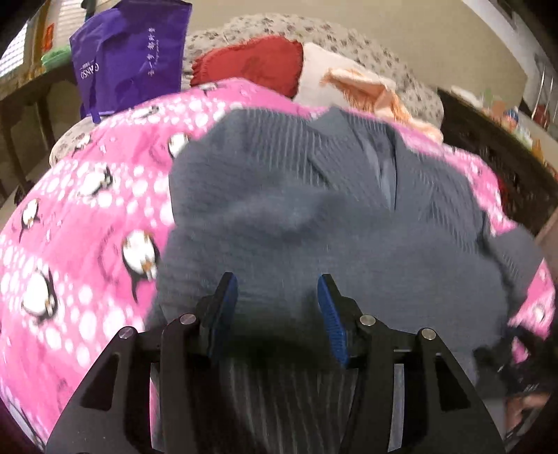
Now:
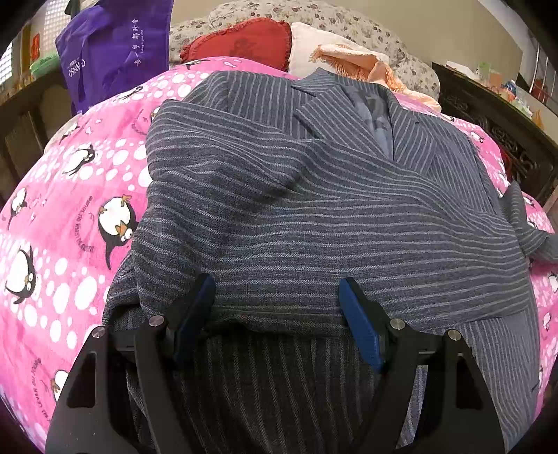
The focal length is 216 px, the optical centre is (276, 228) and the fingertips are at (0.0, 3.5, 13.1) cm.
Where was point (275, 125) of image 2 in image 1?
[290, 169]
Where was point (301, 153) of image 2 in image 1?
[315, 206]
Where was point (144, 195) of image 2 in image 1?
[167, 233]
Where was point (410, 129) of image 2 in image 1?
[413, 174]
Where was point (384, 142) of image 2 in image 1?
[388, 188]
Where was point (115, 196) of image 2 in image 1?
[138, 231]
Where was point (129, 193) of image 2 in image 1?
[152, 229]
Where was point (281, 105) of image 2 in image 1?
[296, 148]
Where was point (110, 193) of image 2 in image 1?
[132, 227]
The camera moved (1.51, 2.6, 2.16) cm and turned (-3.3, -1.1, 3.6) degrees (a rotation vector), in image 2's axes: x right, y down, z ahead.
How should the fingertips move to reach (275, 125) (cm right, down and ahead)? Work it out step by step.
In image 1: (290, 169)
Lens distortion: too large to triangulate
Estimated depth ≈ 18.7 cm
Right of the camera ≈ -0.2 cm
Down from the camera ≈ -9.8 cm
From the fingertips = (right, down, depth) - fingertips = (-0.2, -9.8, 18.7) - (0.0, 3.5, 13.1) = (-0.2, -13.3, 5.6) cm
Between the fingers? no
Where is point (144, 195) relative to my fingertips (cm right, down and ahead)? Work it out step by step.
In image 1: (167, 233)
Lens distortion: too large to triangulate
Estimated depth ≈ 14.4 cm
Right of the camera ≈ -10.3 cm
Down from the camera ≈ -2.6 cm
From the fingertips = (right, down, depth) - fingertips = (-10.3, -2.6, 14.4) - (0.0, 3.5, 13.1) = (-10.3, -6.1, 1.3) cm
Between the fingers? no
